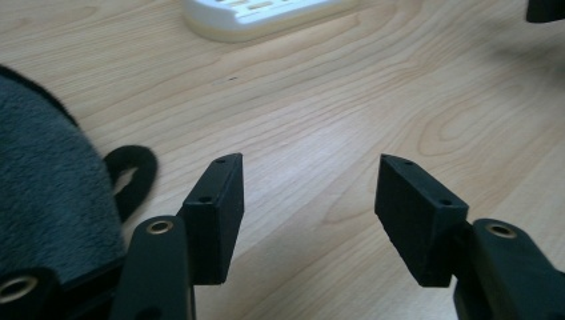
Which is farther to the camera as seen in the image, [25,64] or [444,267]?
[25,64]

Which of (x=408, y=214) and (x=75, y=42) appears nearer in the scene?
(x=408, y=214)

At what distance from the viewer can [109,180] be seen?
130 mm

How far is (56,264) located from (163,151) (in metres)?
0.071

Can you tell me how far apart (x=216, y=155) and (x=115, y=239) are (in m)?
0.065

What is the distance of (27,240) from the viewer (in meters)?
0.089

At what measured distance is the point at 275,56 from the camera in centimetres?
20.4

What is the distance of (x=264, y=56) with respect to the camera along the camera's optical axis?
20.2cm

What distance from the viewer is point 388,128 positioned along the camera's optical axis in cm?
17.7

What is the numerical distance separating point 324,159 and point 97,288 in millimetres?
118

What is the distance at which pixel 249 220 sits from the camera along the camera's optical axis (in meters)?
0.132

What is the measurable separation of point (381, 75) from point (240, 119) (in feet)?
0.362

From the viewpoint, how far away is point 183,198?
134 mm

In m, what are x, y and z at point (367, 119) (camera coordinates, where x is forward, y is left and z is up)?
(0.179, -0.052, 0.025)

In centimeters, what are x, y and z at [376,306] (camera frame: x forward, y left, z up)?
(11.8, -3.8, -6.0)

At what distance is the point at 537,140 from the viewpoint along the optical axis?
7.42 inches

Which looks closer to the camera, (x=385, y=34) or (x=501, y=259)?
(x=501, y=259)
